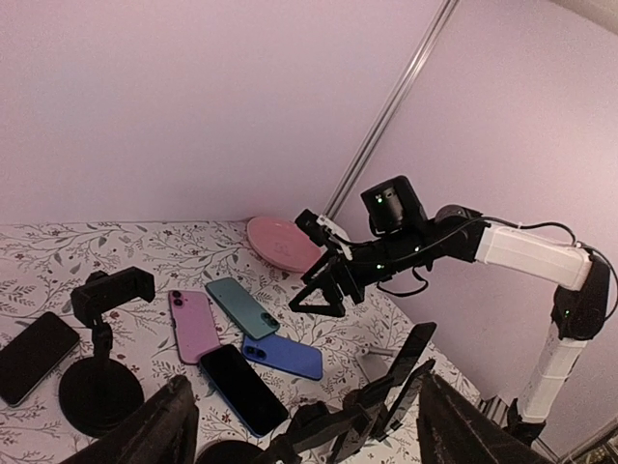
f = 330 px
lateral correction for the black round-base phone stand seen at (98,400) = left
axial distance tip to the black round-base phone stand seen at (98,400) = 0.121 meters
Cam view up-or-down from the tool axis for the black round-base phone stand seen at (98,400) = down
